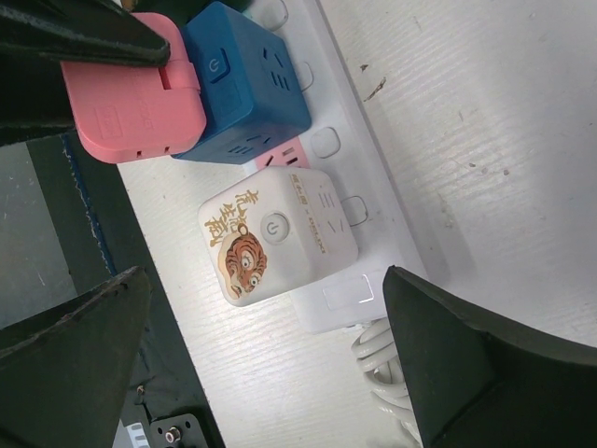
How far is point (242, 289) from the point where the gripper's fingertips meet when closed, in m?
0.043

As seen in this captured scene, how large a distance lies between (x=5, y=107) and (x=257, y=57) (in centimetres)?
11.4

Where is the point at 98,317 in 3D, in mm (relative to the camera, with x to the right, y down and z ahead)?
(-53, 25, 102)

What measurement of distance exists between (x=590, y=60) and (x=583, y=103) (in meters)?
0.018

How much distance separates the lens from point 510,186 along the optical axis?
8.20 inches

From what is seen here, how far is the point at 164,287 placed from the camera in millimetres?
342

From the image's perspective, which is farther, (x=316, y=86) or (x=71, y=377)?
(x=316, y=86)

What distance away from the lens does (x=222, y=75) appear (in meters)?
0.182

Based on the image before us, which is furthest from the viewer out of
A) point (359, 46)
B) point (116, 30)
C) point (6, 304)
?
point (6, 304)

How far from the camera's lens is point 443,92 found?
0.219m

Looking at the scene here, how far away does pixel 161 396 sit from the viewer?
36.0 centimetres

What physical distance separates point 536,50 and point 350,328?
179mm

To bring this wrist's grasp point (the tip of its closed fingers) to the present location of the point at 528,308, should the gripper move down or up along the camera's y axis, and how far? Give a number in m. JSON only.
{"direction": "down", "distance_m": 0.024}

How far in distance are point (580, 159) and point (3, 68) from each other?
10.21 inches

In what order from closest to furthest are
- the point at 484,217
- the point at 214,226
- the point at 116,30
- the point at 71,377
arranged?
the point at 71,377
the point at 116,30
the point at 214,226
the point at 484,217

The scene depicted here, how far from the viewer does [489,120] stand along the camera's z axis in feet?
0.689

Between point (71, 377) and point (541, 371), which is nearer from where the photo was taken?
point (541, 371)

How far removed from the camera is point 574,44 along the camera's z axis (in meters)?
0.190

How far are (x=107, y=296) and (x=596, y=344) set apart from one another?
21.6 centimetres

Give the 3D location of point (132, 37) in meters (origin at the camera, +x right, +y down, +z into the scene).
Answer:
(-0.069, -0.078, 0.164)

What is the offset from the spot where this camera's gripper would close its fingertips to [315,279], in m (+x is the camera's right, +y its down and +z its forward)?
(0.019, 0.005, 0.030)

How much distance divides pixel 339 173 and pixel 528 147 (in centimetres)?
9.2

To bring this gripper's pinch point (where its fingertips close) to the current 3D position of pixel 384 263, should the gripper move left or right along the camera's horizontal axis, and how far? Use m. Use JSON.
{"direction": "right", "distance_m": 0.056}

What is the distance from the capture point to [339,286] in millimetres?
227

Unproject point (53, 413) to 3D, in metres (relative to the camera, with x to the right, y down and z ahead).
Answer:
(-0.052, 0.040, 0.081)

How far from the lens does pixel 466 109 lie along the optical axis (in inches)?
8.44

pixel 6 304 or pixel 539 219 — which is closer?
pixel 539 219
